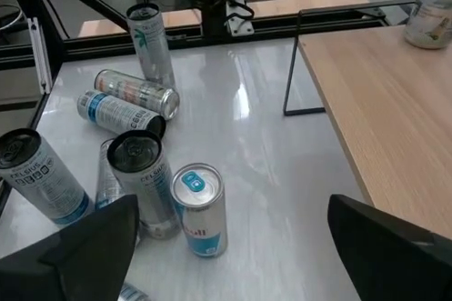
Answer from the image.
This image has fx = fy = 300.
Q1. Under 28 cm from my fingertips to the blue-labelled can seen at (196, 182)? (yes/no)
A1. Yes.

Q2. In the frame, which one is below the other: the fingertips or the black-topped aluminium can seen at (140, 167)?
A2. The fingertips.

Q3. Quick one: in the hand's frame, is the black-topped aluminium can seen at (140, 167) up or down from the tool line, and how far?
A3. 46 mm down.

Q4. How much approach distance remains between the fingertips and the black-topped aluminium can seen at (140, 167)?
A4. ~160 mm.

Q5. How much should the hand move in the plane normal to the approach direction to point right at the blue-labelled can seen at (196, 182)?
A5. 21 mm left, 63 mm down.

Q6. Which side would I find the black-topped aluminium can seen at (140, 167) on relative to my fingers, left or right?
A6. Left.

